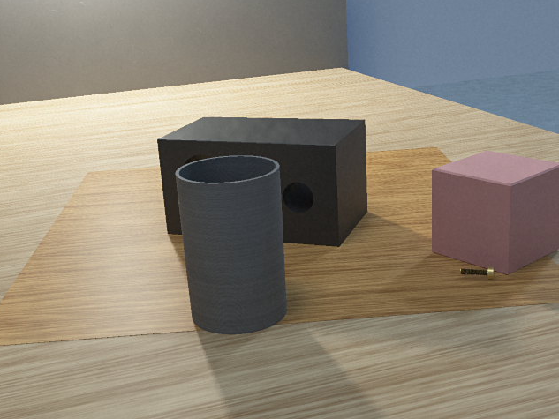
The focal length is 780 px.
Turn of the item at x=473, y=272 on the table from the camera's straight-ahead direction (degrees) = 71
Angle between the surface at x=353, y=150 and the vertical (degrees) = 0
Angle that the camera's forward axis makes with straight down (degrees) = 72
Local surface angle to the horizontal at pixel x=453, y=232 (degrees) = 90
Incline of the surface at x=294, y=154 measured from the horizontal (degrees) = 90
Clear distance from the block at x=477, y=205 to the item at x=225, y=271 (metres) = 0.116
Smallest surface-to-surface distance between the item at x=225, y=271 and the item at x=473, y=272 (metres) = 0.109
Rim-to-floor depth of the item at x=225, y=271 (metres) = 0.079
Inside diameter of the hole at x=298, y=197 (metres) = 0.022
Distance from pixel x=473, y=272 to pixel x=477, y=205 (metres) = 0.041
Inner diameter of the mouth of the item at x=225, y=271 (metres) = 0.052
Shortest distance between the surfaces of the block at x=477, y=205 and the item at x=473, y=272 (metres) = 0.006
